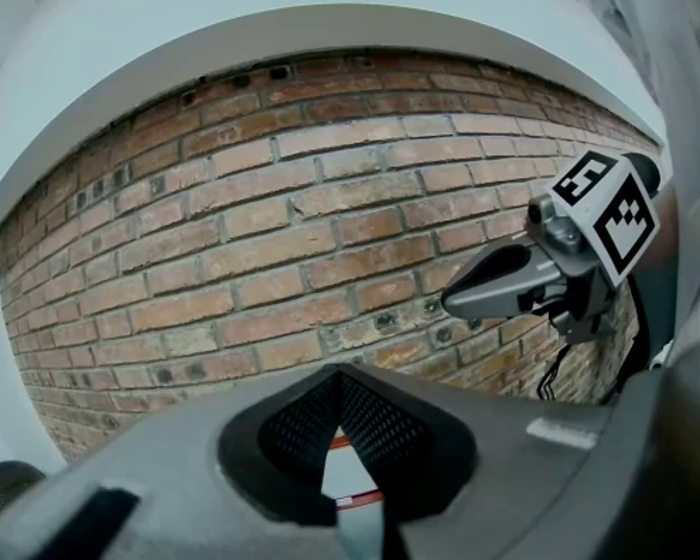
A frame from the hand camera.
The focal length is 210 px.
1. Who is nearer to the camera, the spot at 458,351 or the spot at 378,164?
The spot at 378,164 is closer to the camera.
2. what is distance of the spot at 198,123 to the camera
Approximately 282 mm.
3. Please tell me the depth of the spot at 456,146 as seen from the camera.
The camera is 371 mm from the spot at 456,146.
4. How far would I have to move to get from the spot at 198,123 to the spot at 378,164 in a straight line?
I'd say 352 mm.
